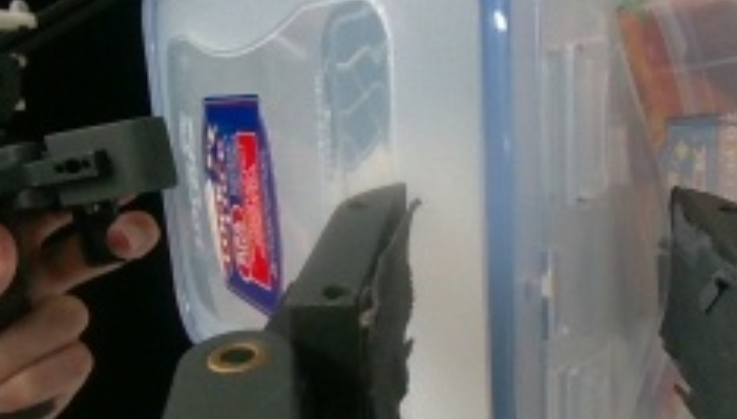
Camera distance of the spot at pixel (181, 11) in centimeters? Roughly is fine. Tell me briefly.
The camera is 23 centimeters from the spot at pixel (181, 11).

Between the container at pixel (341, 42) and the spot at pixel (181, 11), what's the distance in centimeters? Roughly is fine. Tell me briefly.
~11 centimeters

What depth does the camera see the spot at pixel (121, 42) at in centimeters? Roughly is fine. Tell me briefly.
The camera is 112 centimeters from the spot at pixel (121, 42).

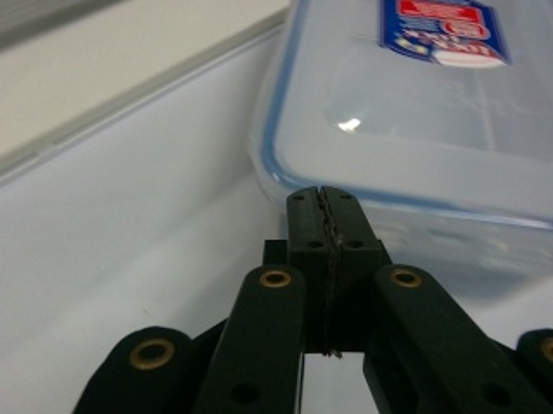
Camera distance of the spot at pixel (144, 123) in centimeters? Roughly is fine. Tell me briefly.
The camera is 21 centimeters from the spot at pixel (144, 123).

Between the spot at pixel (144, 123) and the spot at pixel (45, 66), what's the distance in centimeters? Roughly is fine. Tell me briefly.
~7 centimeters

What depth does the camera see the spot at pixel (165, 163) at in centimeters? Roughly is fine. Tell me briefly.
The camera is 20 centimeters from the spot at pixel (165, 163).

